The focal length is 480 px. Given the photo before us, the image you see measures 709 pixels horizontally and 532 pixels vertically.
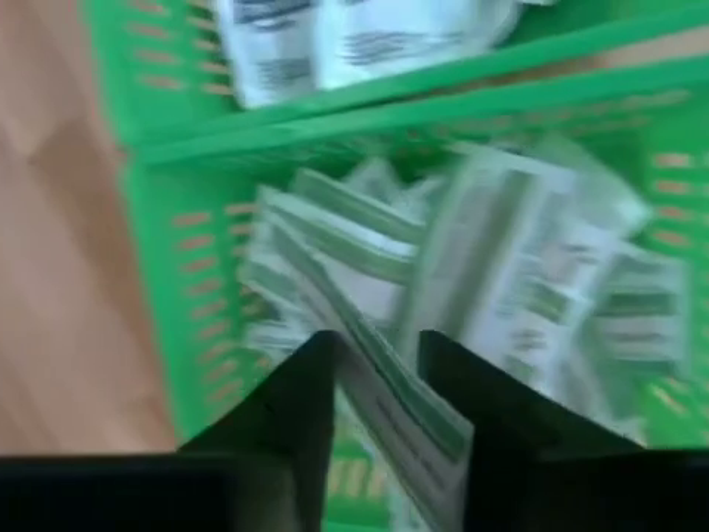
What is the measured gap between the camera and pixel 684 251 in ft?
0.413

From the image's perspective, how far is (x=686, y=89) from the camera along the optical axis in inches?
3.85

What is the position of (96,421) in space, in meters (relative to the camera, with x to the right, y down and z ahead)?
(-0.126, 0.076, 0.226)

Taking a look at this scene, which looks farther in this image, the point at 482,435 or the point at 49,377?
the point at 49,377

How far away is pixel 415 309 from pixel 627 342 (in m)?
0.061

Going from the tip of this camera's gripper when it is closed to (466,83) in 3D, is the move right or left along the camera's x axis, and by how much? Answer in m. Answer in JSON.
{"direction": "right", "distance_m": 0.019}

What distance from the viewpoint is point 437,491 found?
88 millimetres

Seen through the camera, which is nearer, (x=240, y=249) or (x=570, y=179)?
(x=570, y=179)

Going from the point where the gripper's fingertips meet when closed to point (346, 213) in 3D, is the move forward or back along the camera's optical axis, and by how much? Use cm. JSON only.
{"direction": "forward", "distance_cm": 2.3}

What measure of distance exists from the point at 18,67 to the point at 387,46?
16.4 centimetres

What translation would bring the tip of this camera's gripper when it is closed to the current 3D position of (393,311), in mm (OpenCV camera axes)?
(4, -6, 14)

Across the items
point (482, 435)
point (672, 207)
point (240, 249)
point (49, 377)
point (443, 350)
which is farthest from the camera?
point (49, 377)

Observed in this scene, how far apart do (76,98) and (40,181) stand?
0.042 meters

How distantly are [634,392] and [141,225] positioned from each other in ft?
0.468

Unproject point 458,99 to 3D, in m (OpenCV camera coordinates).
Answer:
(0.023, -0.036, 0.105)

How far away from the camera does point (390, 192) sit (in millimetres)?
130

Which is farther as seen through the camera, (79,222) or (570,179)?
(79,222)

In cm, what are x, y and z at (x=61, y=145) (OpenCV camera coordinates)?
(-12.6, -5.2, 19.8)

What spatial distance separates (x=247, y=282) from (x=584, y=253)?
0.312 feet

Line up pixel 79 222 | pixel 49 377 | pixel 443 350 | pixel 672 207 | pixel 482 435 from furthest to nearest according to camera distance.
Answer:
1. pixel 49 377
2. pixel 79 222
3. pixel 672 207
4. pixel 443 350
5. pixel 482 435

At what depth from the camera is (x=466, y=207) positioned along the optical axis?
0.113m

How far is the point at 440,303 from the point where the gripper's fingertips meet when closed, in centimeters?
1.8

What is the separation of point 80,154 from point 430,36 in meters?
0.152

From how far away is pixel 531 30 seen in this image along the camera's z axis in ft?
0.460

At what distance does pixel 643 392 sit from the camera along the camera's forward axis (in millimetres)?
134

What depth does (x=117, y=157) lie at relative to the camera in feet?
0.633

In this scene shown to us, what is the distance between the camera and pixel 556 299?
0.363 feet
